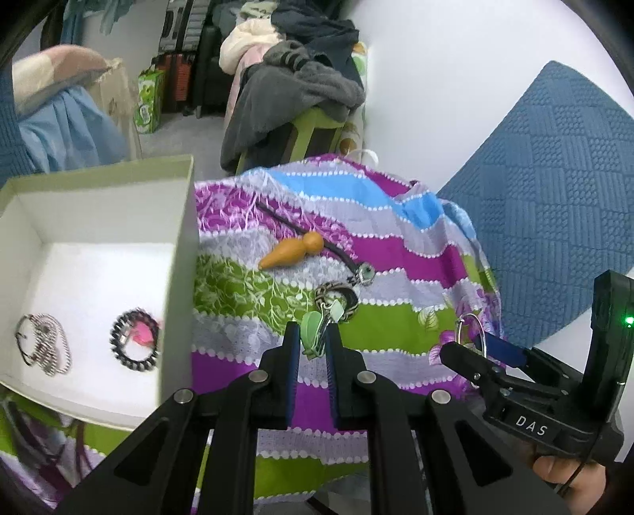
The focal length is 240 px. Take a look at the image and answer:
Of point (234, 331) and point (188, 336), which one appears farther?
point (234, 331)

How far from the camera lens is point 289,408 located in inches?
2.67

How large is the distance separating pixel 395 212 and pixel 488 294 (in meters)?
0.209

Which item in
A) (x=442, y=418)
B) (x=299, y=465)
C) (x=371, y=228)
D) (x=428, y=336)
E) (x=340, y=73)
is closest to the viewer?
(x=442, y=418)

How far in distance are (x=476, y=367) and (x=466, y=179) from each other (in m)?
0.392

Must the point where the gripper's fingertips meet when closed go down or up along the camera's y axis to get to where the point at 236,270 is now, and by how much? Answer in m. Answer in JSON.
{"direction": "up", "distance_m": 0.030}

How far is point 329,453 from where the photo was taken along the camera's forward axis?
6.33 inches

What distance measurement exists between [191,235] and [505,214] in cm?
44.7

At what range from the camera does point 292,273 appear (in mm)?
264

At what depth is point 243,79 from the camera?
0.660 meters

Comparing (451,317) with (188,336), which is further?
(451,317)

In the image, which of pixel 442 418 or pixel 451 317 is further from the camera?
pixel 451 317

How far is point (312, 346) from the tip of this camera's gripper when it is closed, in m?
0.015

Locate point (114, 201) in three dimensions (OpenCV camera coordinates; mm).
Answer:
(-172, -56, 156)

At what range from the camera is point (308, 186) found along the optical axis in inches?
14.13

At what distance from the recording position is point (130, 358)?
0.155 metres

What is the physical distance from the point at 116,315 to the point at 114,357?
0.040 m

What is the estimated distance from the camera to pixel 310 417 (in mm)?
175

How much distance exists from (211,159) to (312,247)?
1.007 meters

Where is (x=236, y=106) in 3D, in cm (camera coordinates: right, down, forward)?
(-25.9, -55.2, 68.9)

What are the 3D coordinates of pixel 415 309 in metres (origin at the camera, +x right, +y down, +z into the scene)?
(0.139, 0.060, 0.305)

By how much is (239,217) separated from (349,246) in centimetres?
14.3

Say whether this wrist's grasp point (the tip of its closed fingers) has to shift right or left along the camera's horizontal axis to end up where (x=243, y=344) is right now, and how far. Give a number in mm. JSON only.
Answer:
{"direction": "left", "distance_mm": 55}

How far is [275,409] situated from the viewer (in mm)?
65

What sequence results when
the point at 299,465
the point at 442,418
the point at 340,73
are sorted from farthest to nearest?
1. the point at 340,73
2. the point at 299,465
3. the point at 442,418

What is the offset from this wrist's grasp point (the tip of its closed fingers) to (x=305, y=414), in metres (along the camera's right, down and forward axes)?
(-0.005, 0.088, 0.044)

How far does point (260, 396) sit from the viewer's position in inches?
2.76
